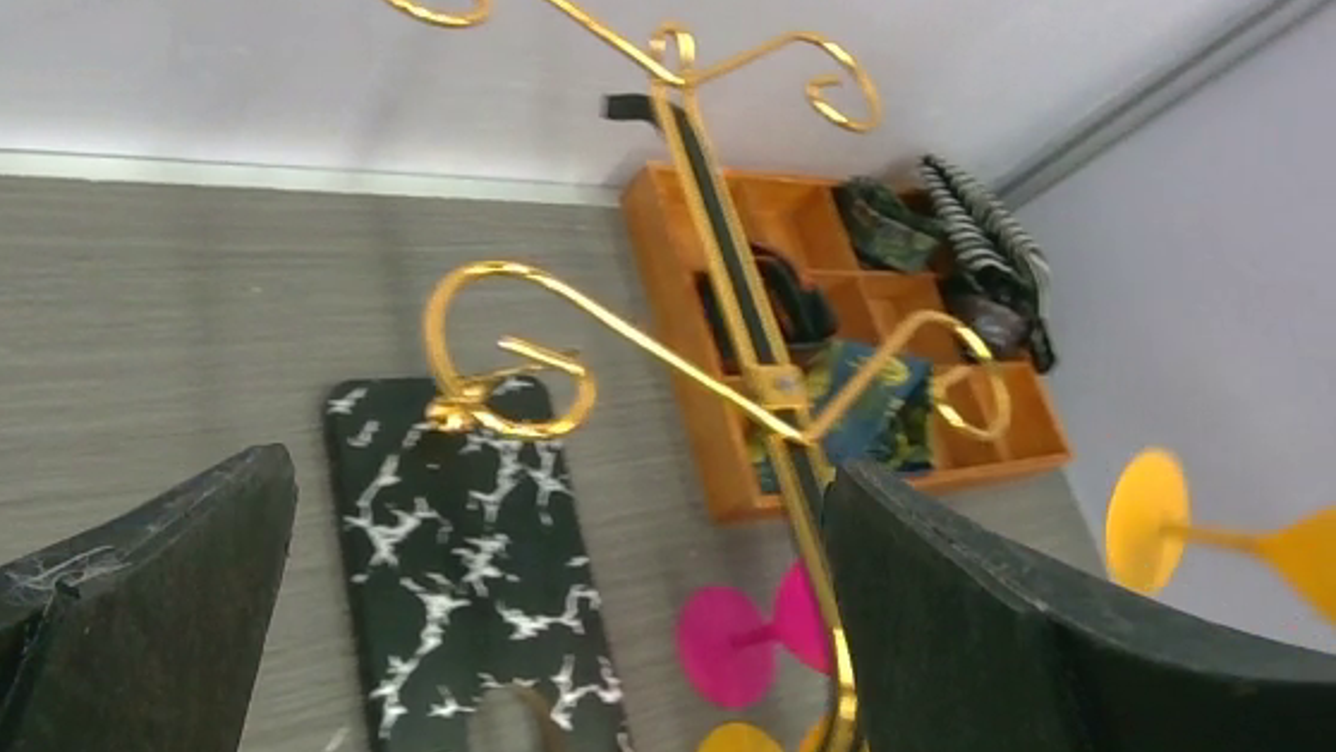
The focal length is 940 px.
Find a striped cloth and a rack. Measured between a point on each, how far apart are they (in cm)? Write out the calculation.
Striped cloth: at (997, 255), depth: about 75.5 cm
Rack: at (791, 214), depth: about 78.6 cm
Gap in the image plane: about 16.4 cm
Depth gap = 78.6 - 75.5 = 3.1 cm
Straight-line distance = sqrt(gap in the image plane^2 + depth gap^2) = sqrt(16.4^2 + 3.1^2) = 16.7 cm
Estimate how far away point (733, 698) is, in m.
0.578
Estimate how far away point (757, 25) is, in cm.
60.4
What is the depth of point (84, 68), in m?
0.491
